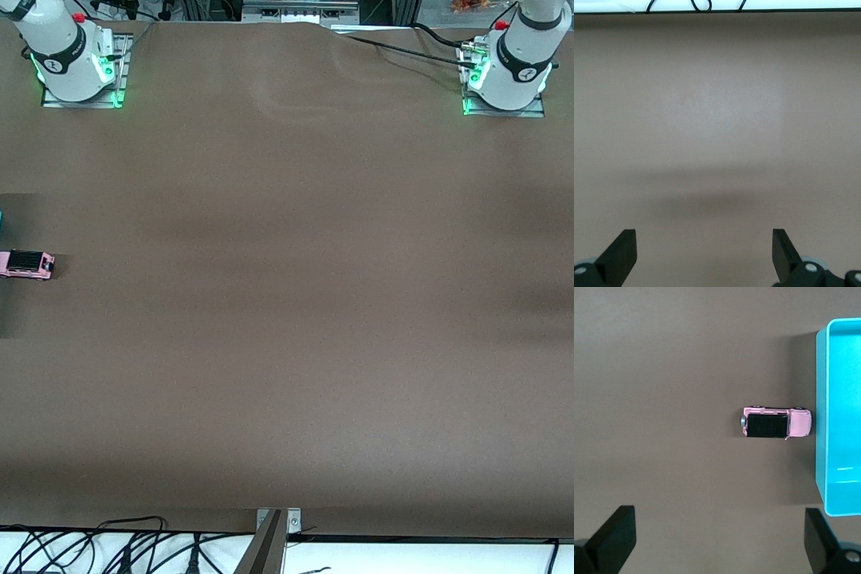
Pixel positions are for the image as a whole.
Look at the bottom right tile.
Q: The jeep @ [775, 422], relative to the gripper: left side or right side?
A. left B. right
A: B
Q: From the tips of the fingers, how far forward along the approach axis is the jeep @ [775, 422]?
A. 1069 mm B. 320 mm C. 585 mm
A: B
